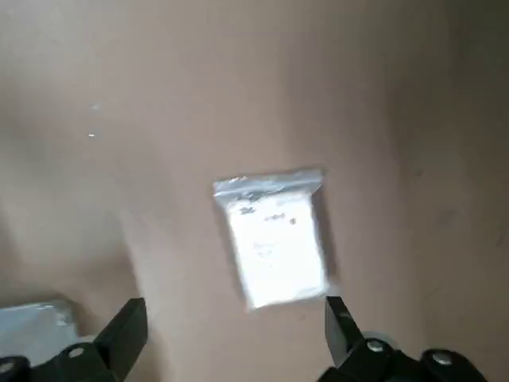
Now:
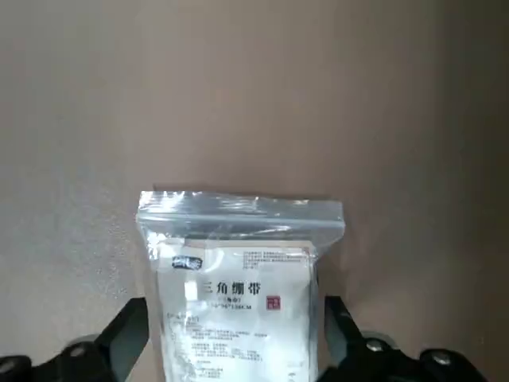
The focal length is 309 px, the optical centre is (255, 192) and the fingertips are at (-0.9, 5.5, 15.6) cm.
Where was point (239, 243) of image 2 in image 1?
[271, 197]
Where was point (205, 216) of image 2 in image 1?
[252, 187]
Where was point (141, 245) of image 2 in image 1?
[218, 210]
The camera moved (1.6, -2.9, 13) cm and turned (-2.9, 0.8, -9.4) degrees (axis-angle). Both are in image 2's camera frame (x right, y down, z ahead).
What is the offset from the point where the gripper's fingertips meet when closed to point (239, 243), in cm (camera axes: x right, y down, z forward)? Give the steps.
Same point in image 1: (271, 197)
Lens distortion: small
With the camera's turn undone = (271, 197) rotated by (2.9, -0.8, 9.4) degrees = (267, 184)
Parallax in y = 184 - 243 = -59 px
Pixels from centre = 184 - 192 = -8 px
Depth = (focal length * move down - pixels from centre * move ahead) / parallax = (309 * (-2.9) - (-8) * 13) / (-59) = (-896.1 - (-104)) / (-59) = -792.1 / (-59) = 13.4 cm
Right of the camera = (x - centre x) * depth / focal length = (239 - 255) * 13.4 / 309 = -0.7 cm
Down from the camera = (y - centre y) * depth / focal length = (243 - 192) * 13.4 / 309 = 2.2 cm
Offset = (right, down, depth) - fingertips = (-0.7, 2.2, 13.4) - (-0.9, 5.5, 15.6) = (0.2, -3.3, -2.2) cm
Between the fingers? no
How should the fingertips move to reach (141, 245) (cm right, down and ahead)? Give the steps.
Same point in image 1: (218, 210)
Lens distortion: small
With the camera's turn undone = (218, 210) rotated by (2.9, -0.8, 9.4) degrees = (213, 188)
Parallax in x = 213 - 141 = 72 px
Pixels from centre = 213 - 255 = -42 px
Depth = (focal length * move right - pixels from centre * move ahead) / parallax = (309 * 1.6 - (-42) * 13) / 72 = (494.4 - (-546)) / 72 = 1040.4 / 72 = 14.5 cm
Right of the camera = (x - centre x) * depth / focal length = (141 - 255) * 14.5 / 309 = -5.3 cm
Down from the camera = (y - centre y) * depth / focal length = (245 - 192) * 14.5 / 309 = 2.5 cm
Offset = (right, down, depth) - fingertips = (-5.3, 2.5, 14.5) - (-0.9, 5.5, 15.6) = (-4.4, -3.0, -1.1) cm
Between the fingers? no
